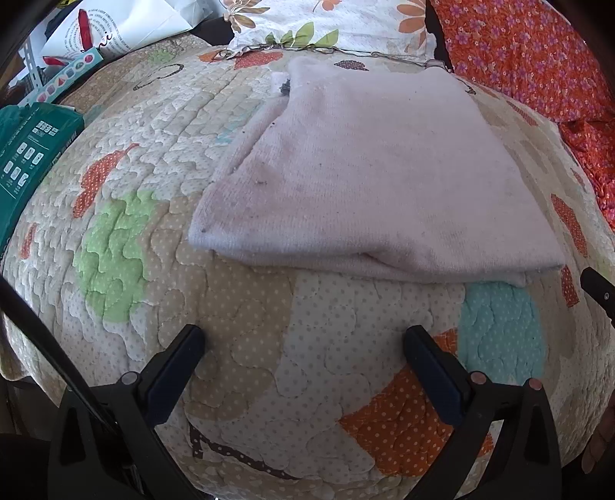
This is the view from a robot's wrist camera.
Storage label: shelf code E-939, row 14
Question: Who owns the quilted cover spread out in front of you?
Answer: I can't tell who owns it from a photo.

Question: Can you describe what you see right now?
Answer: I see a folded pale pink cloth lying on a patterned quilt, with a floral pillow and red flowered fabric behind it and two dark gripper jaws in front.

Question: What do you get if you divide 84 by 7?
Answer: 84 divided by 7 is 12.

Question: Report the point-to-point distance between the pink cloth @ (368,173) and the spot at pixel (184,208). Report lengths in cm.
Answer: about 11.4 centimeters

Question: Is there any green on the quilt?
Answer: Yes, there's a green patch.

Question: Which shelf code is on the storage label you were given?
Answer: The shelf code is E-939.

